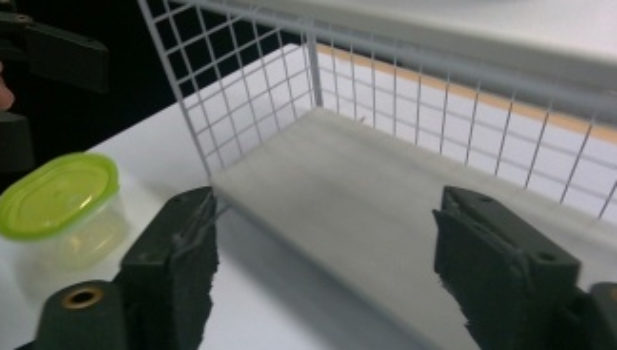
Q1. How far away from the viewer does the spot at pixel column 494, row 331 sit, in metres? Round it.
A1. Close to 0.08 metres.

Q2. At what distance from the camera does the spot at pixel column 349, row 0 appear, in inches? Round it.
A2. About 6 inches from the camera.

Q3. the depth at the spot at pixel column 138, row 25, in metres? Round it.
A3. Estimated at 1.00 metres.

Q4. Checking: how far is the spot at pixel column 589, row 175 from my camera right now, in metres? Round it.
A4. The camera is 0.35 metres from the spot at pixel column 589, row 175.

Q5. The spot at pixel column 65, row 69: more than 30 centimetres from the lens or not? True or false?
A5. False

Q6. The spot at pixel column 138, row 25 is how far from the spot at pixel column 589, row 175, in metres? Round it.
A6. I'd say 0.98 metres.

